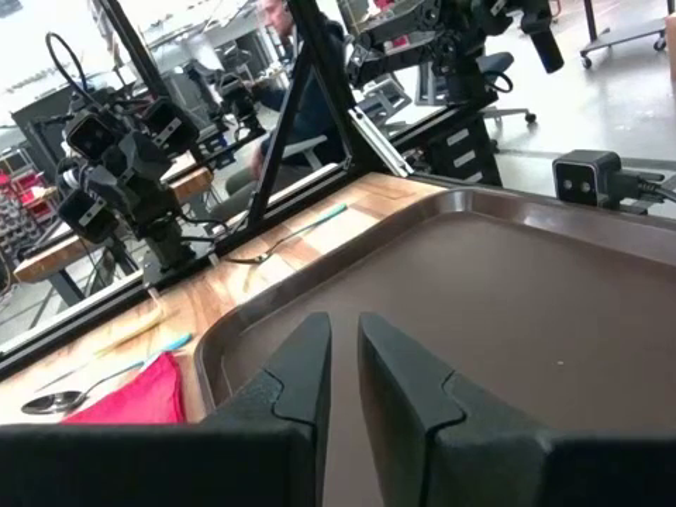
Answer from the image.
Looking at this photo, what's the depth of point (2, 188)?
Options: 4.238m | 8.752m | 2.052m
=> 4.238m
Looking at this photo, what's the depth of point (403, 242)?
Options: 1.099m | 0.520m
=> 0.520m
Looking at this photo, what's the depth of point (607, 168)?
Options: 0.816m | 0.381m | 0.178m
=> 0.381m
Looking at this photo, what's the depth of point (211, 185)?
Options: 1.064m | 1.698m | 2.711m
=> 1.698m
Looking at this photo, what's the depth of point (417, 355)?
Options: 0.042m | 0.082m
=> 0.082m
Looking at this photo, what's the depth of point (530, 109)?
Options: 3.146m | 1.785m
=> 3.146m
